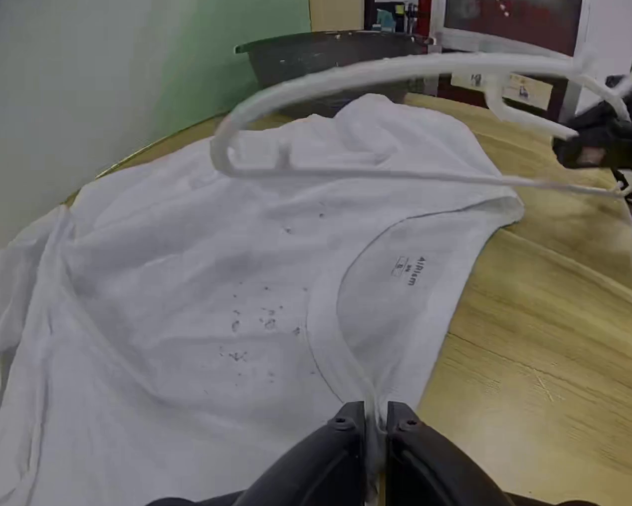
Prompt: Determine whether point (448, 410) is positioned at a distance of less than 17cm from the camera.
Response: Yep.

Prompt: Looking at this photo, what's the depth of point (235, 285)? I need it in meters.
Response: 0.173m.

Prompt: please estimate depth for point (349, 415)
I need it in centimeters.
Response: 8.9cm.

